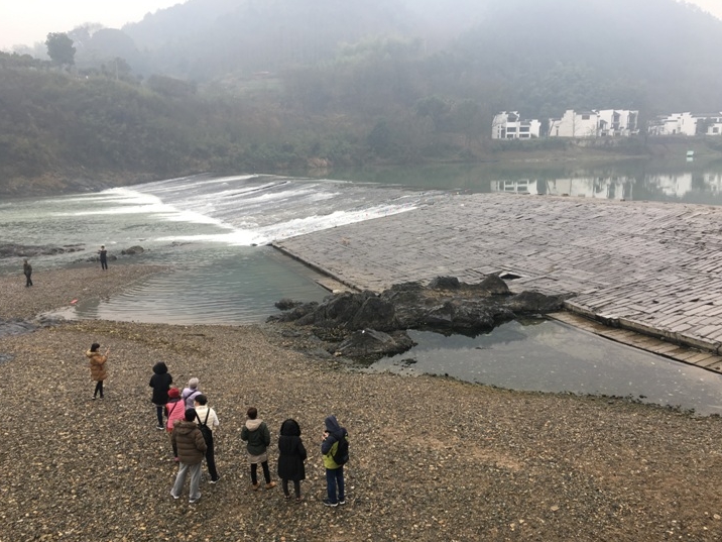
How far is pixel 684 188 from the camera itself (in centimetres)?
6260

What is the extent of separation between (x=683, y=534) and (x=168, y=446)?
9077mm

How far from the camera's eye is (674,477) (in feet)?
29.5

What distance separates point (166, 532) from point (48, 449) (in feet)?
12.6

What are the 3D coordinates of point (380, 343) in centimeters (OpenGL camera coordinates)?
(67, -248, -1721)

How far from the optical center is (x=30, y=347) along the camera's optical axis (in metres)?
16.7

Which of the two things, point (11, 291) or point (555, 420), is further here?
point (11, 291)

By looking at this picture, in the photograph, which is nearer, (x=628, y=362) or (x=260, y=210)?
(x=628, y=362)

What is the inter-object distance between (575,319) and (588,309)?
2.40ft

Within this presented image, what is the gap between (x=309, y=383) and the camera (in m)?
13.9

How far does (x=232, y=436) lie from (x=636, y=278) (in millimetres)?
18529

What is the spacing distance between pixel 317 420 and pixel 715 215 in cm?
2584

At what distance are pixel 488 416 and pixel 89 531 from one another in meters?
8.22

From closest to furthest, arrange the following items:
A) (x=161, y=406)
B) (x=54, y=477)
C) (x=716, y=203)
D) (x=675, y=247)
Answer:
(x=54, y=477), (x=161, y=406), (x=675, y=247), (x=716, y=203)

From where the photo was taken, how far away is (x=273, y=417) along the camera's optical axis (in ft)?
38.1

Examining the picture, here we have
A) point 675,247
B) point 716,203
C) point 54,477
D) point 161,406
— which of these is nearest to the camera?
point 54,477

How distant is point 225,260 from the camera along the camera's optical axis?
3279 centimetres

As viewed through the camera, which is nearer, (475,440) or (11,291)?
(475,440)

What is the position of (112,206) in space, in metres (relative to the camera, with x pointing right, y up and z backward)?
(-32.78, 8.51, -66.30)

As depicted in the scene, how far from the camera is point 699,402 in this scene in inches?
504

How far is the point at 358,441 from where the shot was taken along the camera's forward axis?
10.4 m

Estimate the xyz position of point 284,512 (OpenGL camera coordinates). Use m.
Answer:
(-1.23, -3.90, -8.15)

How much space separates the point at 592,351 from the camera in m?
16.5
